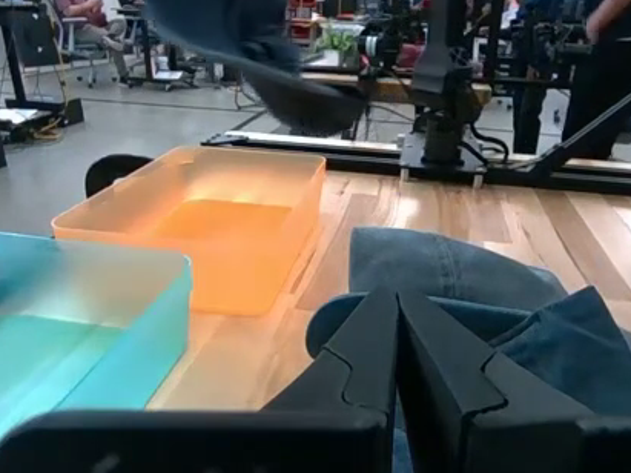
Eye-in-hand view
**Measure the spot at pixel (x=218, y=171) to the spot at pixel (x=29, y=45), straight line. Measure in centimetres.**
roughly 386.8 centimetres

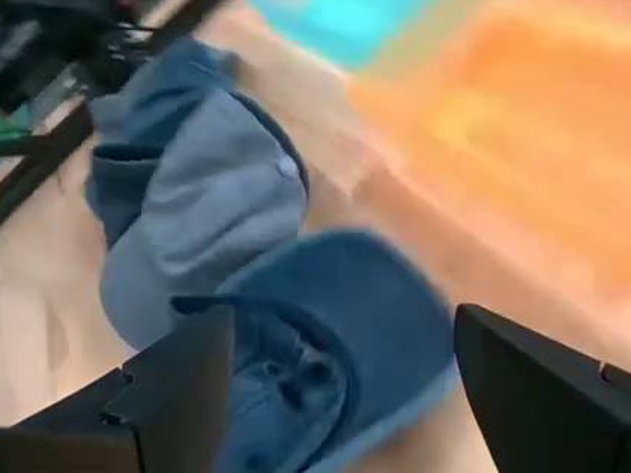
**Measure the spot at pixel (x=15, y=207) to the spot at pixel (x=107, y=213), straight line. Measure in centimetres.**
roughly 35.5 centimetres

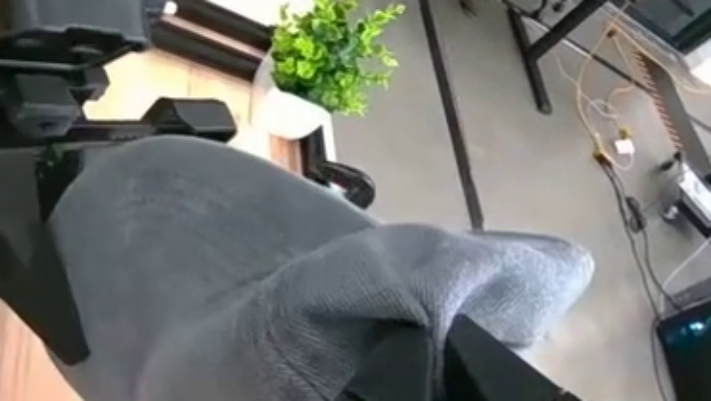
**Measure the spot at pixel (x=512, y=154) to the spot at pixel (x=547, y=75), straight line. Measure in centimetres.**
roughly 91.7 centimetres

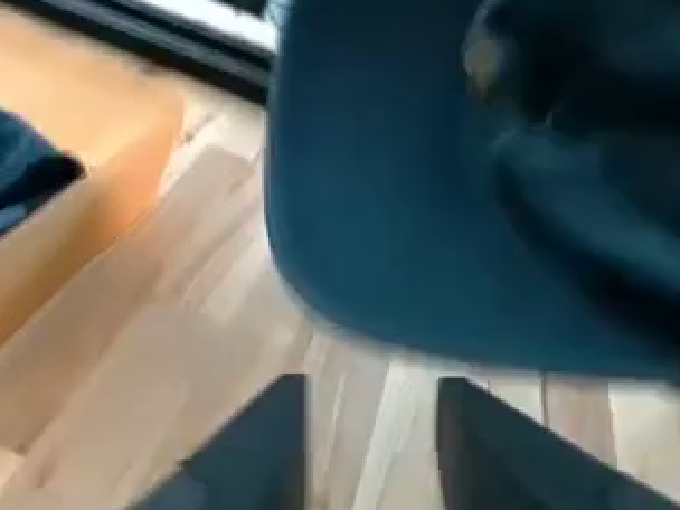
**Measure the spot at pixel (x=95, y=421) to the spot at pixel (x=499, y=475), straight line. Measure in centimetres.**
roughly 26.2 centimetres

